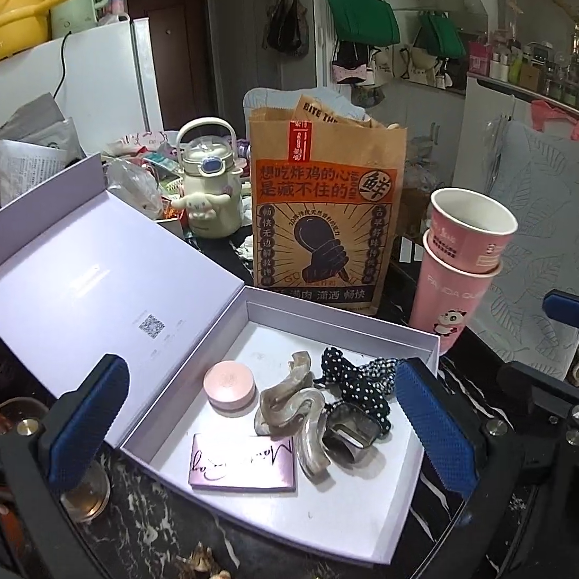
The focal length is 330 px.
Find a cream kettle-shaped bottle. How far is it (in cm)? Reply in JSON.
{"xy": [212, 176], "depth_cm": 46.7}
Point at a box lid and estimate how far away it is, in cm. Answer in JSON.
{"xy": [73, 276], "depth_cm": 29.4}
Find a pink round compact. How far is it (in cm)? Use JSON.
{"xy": [229, 382], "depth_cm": 30.3}
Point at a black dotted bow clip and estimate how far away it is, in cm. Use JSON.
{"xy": [359, 391], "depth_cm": 26.8}
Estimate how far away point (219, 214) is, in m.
0.497
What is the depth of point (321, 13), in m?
1.441
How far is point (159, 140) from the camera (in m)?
0.810
